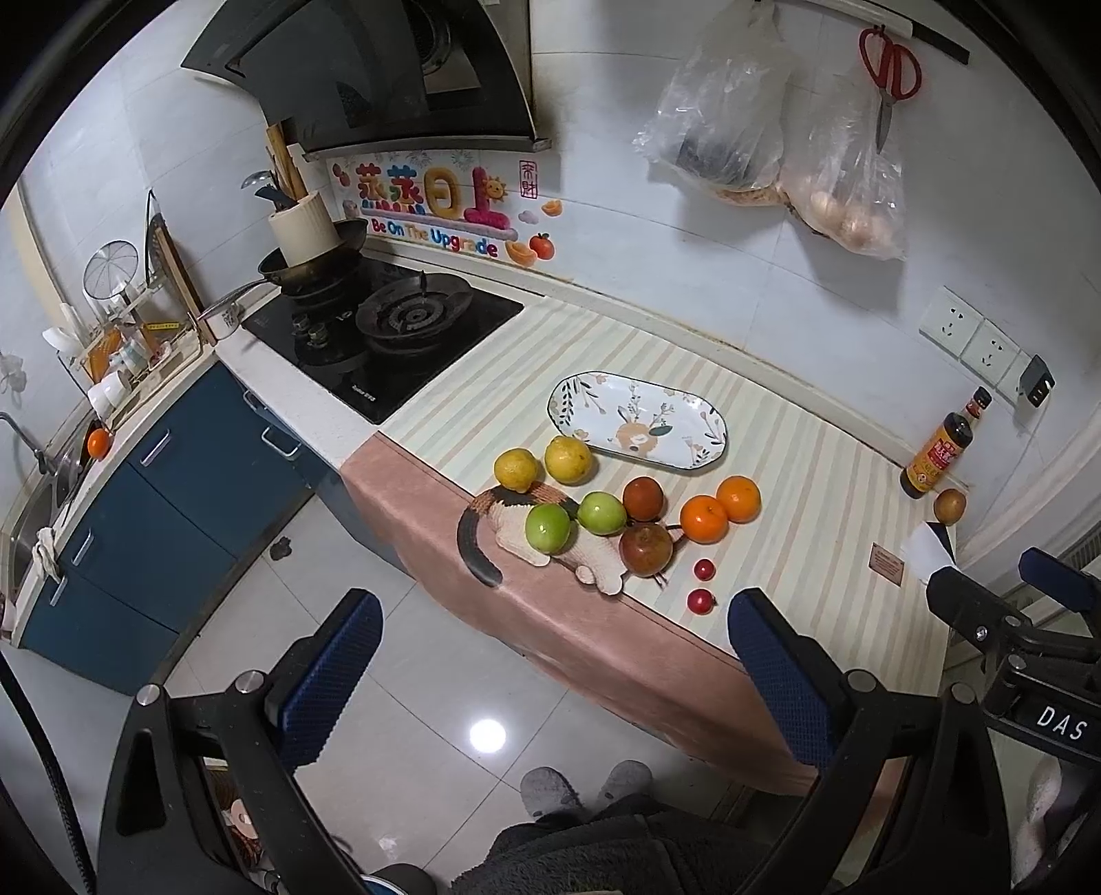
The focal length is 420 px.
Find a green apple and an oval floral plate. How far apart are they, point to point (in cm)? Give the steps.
Green apple: pixel (602, 514), depth: about 51.1 cm
Oval floral plate: pixel (621, 414), depth: about 65.3 cm
Difference across the image: about 14.7 cm
Depth difference = 65.3 - 51.1 = 14.2 cm
Total distance = sqrt(difference across the image^2 + depth difference^2) = sqrt(14.7^2 + 14.2^2) = 20.4 cm
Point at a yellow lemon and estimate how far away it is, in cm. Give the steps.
Location: (514, 467)
Edge pixels: (498, 456), (534, 480)
Size in pixels = sqrt((534 - 498)^2 + (480 - 456)^2) = 43 px
Actual size: about 5.7 cm
Distance from the camera = focal length * actual size / size in pixels = 420 * 5.7 / 43 = 55.7 cm
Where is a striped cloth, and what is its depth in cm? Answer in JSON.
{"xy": [835, 498], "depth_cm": 56.6}
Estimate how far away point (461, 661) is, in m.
1.154
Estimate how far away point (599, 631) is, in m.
0.467
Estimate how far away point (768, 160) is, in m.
0.387
